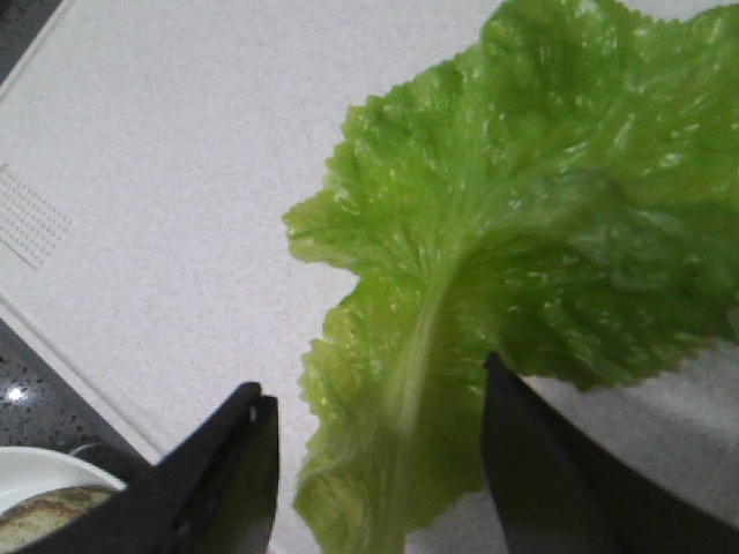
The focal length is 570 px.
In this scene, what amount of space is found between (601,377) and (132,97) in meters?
0.193

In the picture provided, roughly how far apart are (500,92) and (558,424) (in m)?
0.100

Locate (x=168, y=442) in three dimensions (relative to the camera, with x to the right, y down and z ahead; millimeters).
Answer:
(-61, 55, 176)

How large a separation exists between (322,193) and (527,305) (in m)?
0.072

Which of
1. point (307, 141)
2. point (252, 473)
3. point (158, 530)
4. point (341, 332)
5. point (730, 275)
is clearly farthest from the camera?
point (307, 141)

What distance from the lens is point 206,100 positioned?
211mm

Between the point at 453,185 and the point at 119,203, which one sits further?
the point at 119,203

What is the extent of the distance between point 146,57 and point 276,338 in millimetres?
130

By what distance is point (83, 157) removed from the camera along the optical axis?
8.68 inches

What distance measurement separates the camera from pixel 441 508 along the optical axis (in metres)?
0.137

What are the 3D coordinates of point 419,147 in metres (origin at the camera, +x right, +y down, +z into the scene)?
(0.016, -0.034, 0.167)

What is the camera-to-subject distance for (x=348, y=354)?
5.95 inches

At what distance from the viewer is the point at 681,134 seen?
13.2cm

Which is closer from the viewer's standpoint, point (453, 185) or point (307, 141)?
point (453, 185)

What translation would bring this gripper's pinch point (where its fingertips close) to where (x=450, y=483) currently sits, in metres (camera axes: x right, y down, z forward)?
(0.017, 0.020, 0.020)

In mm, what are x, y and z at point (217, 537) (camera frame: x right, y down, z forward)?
(-21, 38, 80)

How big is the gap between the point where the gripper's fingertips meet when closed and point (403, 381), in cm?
2.1

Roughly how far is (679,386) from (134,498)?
0.125 meters

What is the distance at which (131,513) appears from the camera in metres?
0.070

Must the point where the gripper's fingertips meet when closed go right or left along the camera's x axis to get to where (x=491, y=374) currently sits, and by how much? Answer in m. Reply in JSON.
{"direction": "right", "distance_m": 0.023}

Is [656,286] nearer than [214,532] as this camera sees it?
No

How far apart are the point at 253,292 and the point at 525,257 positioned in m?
0.087

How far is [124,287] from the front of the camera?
19.8cm

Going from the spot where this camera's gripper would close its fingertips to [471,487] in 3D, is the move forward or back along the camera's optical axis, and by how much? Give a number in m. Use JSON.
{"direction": "forward", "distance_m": 0.024}

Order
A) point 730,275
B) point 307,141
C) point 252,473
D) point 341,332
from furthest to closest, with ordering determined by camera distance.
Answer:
point 307,141 → point 341,332 → point 730,275 → point 252,473

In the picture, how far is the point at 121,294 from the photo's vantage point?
19.8 centimetres

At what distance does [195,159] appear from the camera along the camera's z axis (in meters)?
0.205
